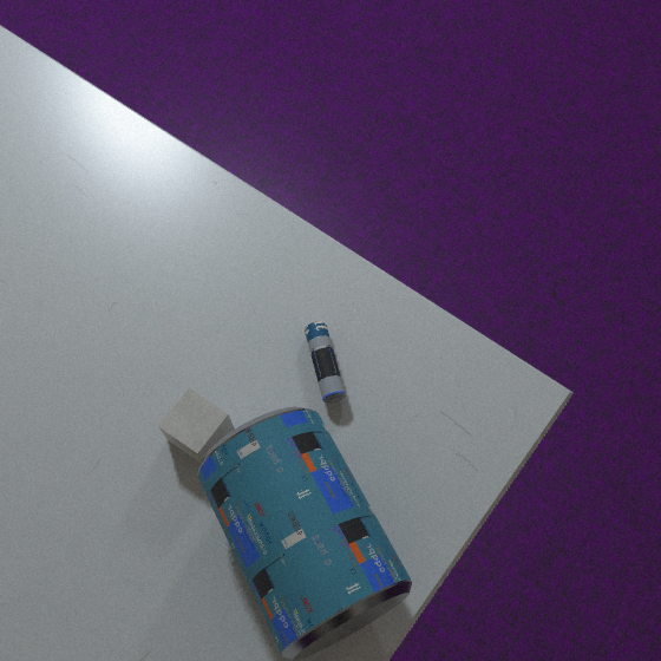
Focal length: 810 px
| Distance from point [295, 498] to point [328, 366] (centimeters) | 11 |
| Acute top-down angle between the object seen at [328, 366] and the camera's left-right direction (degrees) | 76 |
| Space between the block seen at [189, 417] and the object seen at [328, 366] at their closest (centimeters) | 6 |
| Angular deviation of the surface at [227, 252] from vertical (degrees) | 90 |
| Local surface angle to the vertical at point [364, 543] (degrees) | 53 |
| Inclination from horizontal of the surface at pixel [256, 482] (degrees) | 17 |
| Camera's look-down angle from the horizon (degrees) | 64 |
